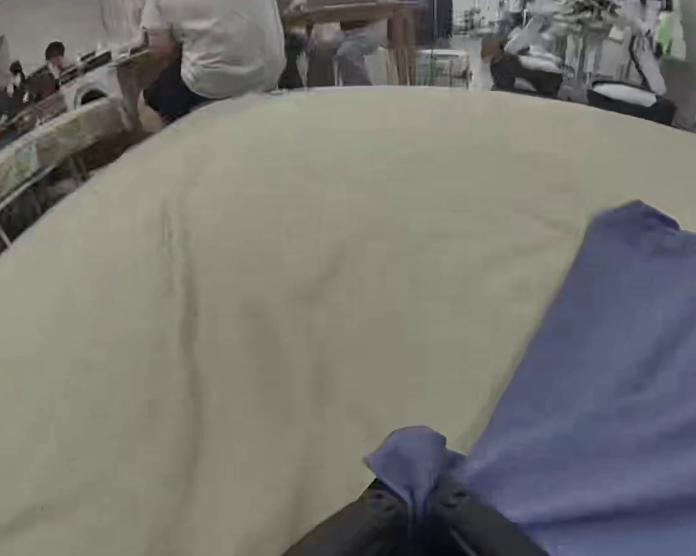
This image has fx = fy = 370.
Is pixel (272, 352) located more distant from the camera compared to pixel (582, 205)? No.
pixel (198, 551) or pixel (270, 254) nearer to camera pixel (198, 551)
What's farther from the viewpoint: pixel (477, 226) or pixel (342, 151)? pixel (342, 151)
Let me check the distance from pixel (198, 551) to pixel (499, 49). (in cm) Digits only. 408.5
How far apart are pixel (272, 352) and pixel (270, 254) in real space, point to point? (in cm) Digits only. 11.5
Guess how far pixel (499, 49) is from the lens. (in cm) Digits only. 303.6
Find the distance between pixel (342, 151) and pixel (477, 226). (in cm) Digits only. 26.7
